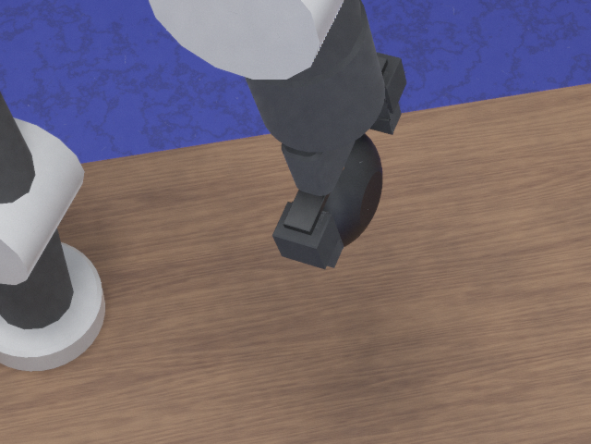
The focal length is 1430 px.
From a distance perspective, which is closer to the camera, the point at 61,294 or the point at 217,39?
the point at 217,39

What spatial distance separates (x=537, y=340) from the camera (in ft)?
4.173

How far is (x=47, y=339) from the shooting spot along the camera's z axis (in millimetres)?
1230

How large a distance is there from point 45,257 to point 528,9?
1.672 metres

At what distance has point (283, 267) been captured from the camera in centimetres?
131.0

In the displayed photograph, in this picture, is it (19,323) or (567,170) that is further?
(567,170)

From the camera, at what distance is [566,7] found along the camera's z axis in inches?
104.30

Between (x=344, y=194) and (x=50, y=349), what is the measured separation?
43.3 centimetres

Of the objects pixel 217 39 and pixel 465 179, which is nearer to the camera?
pixel 217 39

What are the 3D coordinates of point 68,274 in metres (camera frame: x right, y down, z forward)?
(-0.195, 0.045, 1.227)

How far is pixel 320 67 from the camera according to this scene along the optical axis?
0.735m

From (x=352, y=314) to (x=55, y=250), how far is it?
28.0 cm

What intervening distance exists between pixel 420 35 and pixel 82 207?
54.28 inches

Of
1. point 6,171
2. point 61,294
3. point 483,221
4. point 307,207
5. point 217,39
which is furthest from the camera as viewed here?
point 483,221

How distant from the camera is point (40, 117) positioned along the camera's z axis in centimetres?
250.9

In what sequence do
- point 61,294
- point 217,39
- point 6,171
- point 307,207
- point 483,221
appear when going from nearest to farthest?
point 217,39
point 307,207
point 6,171
point 61,294
point 483,221

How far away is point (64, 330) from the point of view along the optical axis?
48.63 inches

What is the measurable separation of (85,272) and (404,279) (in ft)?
0.945

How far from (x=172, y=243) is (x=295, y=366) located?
6.68 inches

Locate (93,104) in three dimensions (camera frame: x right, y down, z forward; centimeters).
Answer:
(-35.7, -20.7, 252.5)

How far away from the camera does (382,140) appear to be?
1386 mm

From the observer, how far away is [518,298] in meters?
1.295

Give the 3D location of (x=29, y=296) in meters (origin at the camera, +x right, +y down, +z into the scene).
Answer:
(-0.222, 0.062, 1.187)
